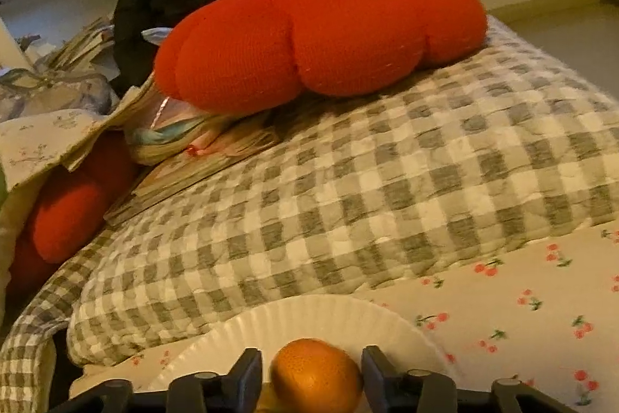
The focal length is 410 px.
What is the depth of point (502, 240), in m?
0.226
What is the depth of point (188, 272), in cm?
30.6
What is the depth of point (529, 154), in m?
0.208
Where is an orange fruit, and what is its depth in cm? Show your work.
Pixel: (314, 376)
Edge pixels: (290, 408), (344, 352)
Apparent span = sqrt((344 - 290)**2 + (408 - 352)**2) = 78 px
Physical span ~ 2.7 cm
Distance = focal length * physical span / apparent span = 410 * 2.7 / 78 = 14.2 cm
